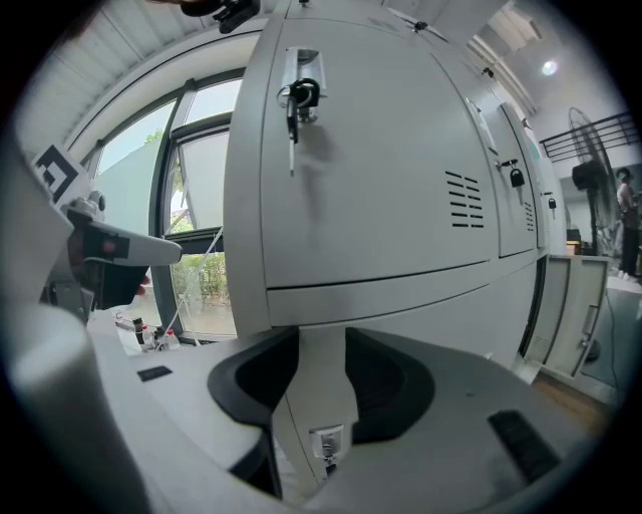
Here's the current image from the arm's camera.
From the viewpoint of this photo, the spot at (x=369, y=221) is 11.2 centimeters away.
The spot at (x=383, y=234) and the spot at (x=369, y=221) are 1.6 centimeters apart.
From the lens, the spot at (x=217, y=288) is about 123.2 centimeters away.
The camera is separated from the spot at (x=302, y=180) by 10.4 centimeters.
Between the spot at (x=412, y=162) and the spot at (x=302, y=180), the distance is 10.4 centimeters.
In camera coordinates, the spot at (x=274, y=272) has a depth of 10.6 centimeters.
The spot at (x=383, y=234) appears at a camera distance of 11.4 centimeters.
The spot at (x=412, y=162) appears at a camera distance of 11.5 centimeters.
